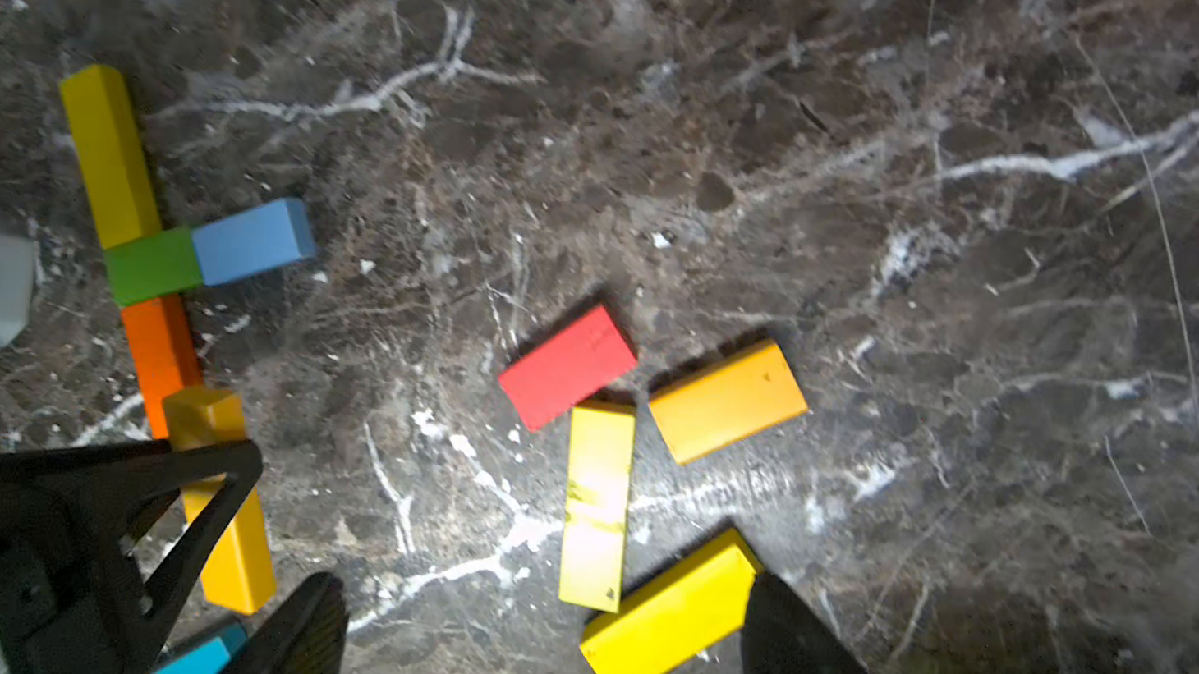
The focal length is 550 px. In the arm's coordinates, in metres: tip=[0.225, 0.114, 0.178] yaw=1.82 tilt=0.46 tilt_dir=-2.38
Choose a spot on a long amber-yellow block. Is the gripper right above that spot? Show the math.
Long amber-yellow block: pixel (604, 424)
Spot straight below the gripper: (626, 374)
Error right in the image ~ -0.010 m
Error up in the image ~ -0.022 m
Image right, in the arm's axes = (cos(yaw), sin(yaw)) = (cos(1.82), sin(1.82)) = (-0.247, 0.969)
Image up, in the arm's axes = (-sin(yaw), cos(yaw)) = (-0.969, -0.247)
Move = error right * image right + error up * image up = -0.010 * (-0.247, 0.969) + (-0.022) * (-0.969, -0.247) = (0.024, -0.004) m
Goal = tip + move = (0.225, 0.114) + (0.024, -0.004) = (0.249, 0.110) m
Length of the move = sqrt(0.024**2 + (-0.004)**2) = 0.024 m
Lined up (within 0.02 m)? 0.024 >= 0.02, so no
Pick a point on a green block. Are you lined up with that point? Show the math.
Green block: pixel (154, 267)
Spot straight below the gripper: (626, 374)
Error right in the image ~ -0.252 m
Error up in the image ~ 0.040 m
Image right, in the arm's axes = (cos(yaw), sin(yaw)) = (cos(1.82), sin(1.82)) = (-0.247, 0.969)
Image up, in the arm's axes = (-sin(yaw), cos(yaw)) = (-0.969, -0.247)
Move = error right * image right + error up * image up = -0.252 * (-0.247, 0.969) + 0.040 * (-0.969, -0.247) = (0.023, -0.254) m
Goal = tip + move = (0.225, 0.114) + (0.023, -0.254) = (0.248, -0.140) m
Length of the move = sqrt(0.023**2 + (-0.254)**2) = 0.255 m
Lined up (within 0.02 m)? 0.255 >= 0.02, so no
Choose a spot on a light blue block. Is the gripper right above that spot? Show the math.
Light blue block: pixel (253, 242)
Spot straight below the gripper: (626, 374)
Error right in the image ~ -0.190 m
Error up in the image ~ 0.053 m
Image right, in the arm's axes = (cos(yaw), sin(yaw)) = (cos(1.82), sin(1.82)) = (-0.247, 0.969)
Image up, in the arm's axes = (-sin(yaw), cos(yaw)) = (-0.969, -0.247)
Move = error right * image right + error up * image up = -0.190 * (-0.247, 0.969) + 0.053 * (-0.969, -0.247) = (-0.004, -0.197) m
Goal = tip + move = (0.225, 0.114) + (-0.004, -0.197) = (0.221, -0.083) m
Length of the move = sqrt((-0.004)**2 + (-0.197)**2) = 0.197 m
Lined up (within 0.02 m)? 0.197 >= 0.02, so no
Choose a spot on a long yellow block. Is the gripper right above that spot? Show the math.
Long yellow block: pixel (686, 608)
Spot straight below the gripper: (626, 374)
Error right in the image ~ 0.028 m
Error up in the image ~ -0.099 m
Image right, in the arm's axes = (cos(yaw), sin(yaw)) = (cos(1.82), sin(1.82)) = (-0.247, 0.969)
Image up, in the arm's axes = (-sin(yaw), cos(yaw)) = (-0.969, -0.247)
Move = error right * image right + error up * image up = 0.028 * (-0.247, 0.969) + (-0.099) * (-0.969, -0.247) = (0.089, 0.052) m
Goal = tip + move = (0.225, 0.114) + (0.089, 0.052) = (0.314, 0.166) m
Length of the move = sqrt(0.089**2 + 0.052**2) = 0.103 m
Lined up (within 0.02 m)? 0.103 >= 0.02, so no
